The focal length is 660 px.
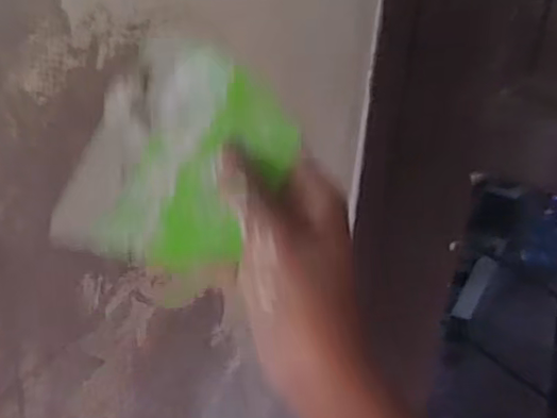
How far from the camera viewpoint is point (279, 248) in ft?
0.93

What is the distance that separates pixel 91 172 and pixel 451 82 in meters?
0.61

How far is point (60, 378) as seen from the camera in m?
0.51

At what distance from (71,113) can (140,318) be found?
0.22 m

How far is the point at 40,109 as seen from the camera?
15.82 inches

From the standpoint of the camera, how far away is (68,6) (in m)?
0.40

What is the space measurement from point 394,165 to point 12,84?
0.65 metres

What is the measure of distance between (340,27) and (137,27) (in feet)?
1.22

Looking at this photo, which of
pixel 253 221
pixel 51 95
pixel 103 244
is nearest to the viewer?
pixel 253 221

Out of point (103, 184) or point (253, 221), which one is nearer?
point (253, 221)

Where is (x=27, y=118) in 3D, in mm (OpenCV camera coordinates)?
(-152, -55, 393)

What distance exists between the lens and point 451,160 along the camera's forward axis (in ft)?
2.96

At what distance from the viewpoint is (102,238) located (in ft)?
1.09

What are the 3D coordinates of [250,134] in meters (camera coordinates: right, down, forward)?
(-0.014, -0.037, 0.331)

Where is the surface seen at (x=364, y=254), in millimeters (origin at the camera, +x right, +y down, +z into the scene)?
(130, 70, 1007)

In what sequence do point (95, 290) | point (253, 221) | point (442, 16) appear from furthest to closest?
point (442, 16)
point (95, 290)
point (253, 221)

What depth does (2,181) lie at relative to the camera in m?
0.39

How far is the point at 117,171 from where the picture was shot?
341 mm

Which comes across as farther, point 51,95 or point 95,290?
point 95,290

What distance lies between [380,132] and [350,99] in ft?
0.27

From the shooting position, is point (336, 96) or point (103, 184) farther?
point (336, 96)

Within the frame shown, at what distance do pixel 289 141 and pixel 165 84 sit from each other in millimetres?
75

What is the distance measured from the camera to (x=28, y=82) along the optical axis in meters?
0.39
